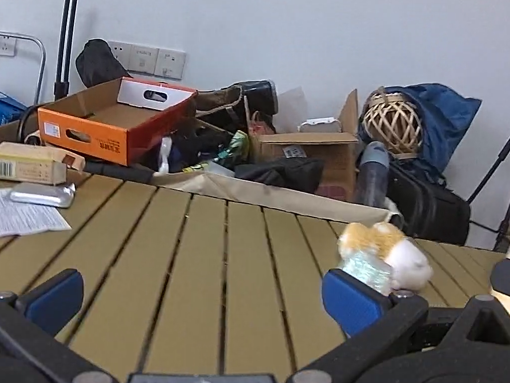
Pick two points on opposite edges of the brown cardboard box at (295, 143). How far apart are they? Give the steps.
Real span ≈ 23.8 cm
Endpoints: (251, 143), (356, 145)
Span in pixels = sqrt((356 - 251)^2 + (145 - 143)^2) = 105 px
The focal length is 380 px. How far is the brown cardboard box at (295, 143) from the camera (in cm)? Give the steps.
Distance = focal length * real span / span in pixels = 380 * 23.8 / 105 = 86.1 cm
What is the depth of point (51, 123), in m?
0.72
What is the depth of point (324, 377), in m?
0.06
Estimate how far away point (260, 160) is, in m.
0.83
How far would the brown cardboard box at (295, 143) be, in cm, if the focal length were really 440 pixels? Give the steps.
Distance = focal length * real span / span in pixels = 440 * 23.8 / 105 = 99.7 cm
